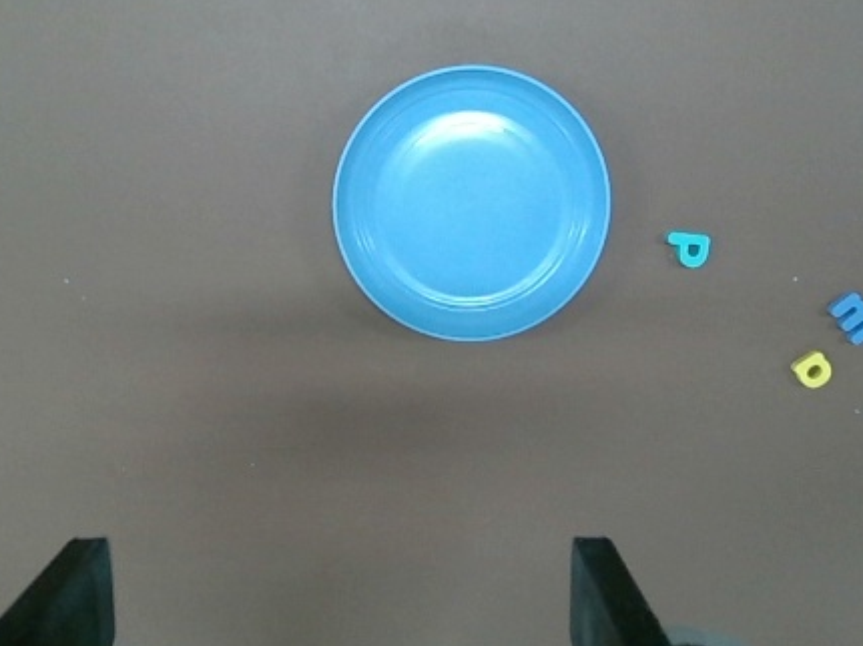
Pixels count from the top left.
In the end effector's frame, what's the up/down move from the current aim to the blue plate at [470, 183], in centimeters? Use a full sentence.
In the end effector frame, the vertical misalignment between the approach axis and the blue plate at [470, 183] is 8.3 cm up.
How far does the hand need to go straight ahead to be even with the blue plate at [470, 183], in centimeters? Use a full sentence.
The forward distance from the fingertips along the gripper's pointing direction to the blue plate at [470, 183] is 41.4 cm.
sideways move needed to align with the blue plate at [470, 183], in centimeters? Use a full sentence.
Measured sideways from the fingers, the position of the blue plate at [470, 183] is 6.6 cm right.
